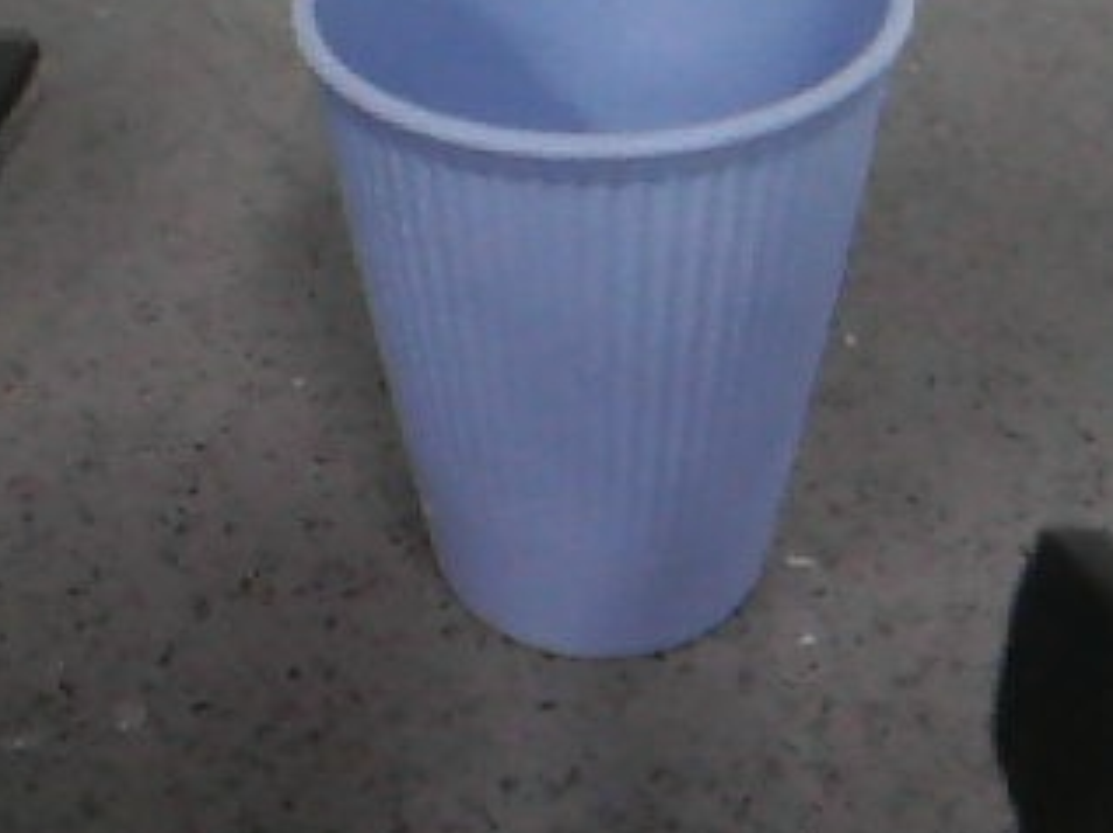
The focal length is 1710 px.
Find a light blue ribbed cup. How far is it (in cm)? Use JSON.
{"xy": [607, 68], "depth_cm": 27.9}
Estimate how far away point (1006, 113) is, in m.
0.40
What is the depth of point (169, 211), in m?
0.39
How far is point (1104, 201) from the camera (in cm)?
37.3
